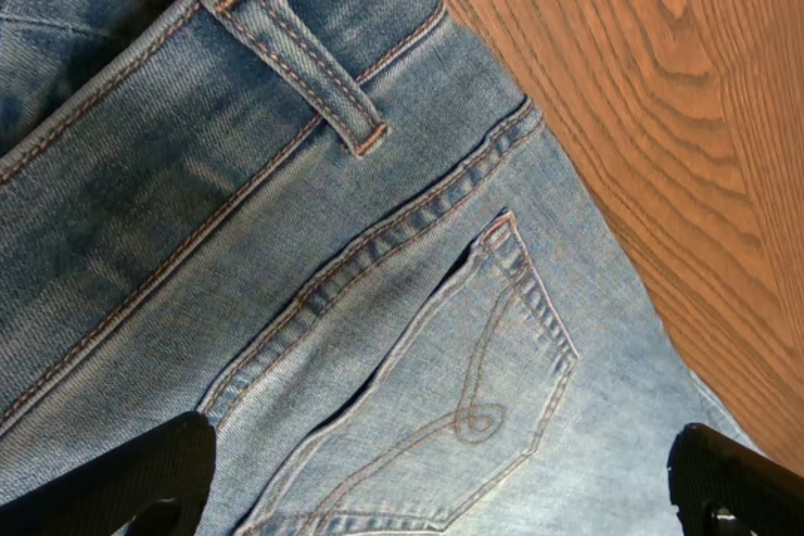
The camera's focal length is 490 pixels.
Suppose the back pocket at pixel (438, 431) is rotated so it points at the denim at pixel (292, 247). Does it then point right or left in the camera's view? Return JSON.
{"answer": "left"}
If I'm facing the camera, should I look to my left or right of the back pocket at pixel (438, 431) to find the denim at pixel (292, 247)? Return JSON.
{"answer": "right"}
